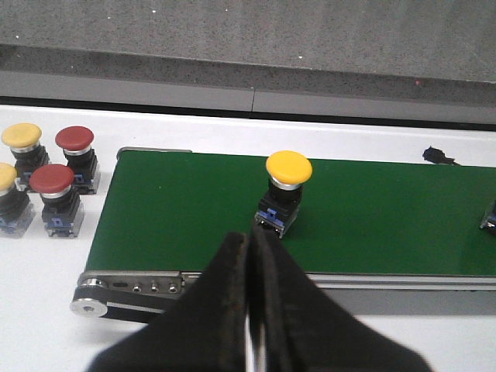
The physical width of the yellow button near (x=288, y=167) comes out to 4 cm.
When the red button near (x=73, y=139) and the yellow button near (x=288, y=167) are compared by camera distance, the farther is the red button.
